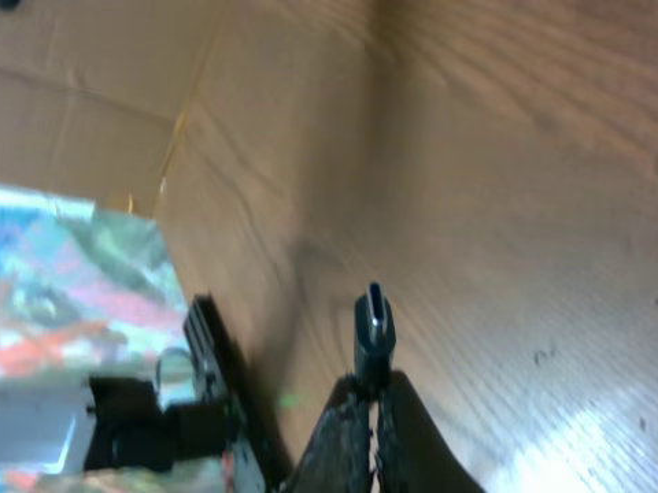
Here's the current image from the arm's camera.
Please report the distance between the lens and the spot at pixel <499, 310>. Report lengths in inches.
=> I'd say 11.1 in.
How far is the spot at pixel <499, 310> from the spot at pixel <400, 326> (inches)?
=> Looks like 3.5 in.
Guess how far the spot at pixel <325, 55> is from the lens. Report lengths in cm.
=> About 49.5 cm from the camera.
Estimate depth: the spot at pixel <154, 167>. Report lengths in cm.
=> Somewhere near 88.8 cm.
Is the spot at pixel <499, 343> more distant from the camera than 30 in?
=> No.
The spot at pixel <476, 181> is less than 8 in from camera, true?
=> No.
